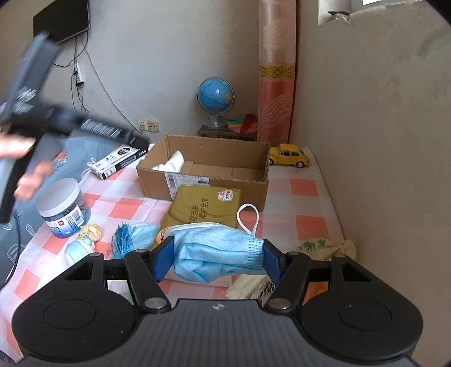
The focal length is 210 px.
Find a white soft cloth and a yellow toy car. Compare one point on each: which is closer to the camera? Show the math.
White soft cloth: pixel (172, 162), depth ≈ 38.0 cm
Yellow toy car: pixel (289, 155), depth ≈ 45.7 cm
Comparison: 38.0 < 45.7
Answer: white soft cloth
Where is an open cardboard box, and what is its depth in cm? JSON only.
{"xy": [203, 181], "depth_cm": 33.0}
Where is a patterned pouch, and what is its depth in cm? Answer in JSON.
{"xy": [324, 246], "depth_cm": 25.2}
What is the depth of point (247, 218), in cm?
34.2
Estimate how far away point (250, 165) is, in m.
0.440
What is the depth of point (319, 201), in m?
0.366
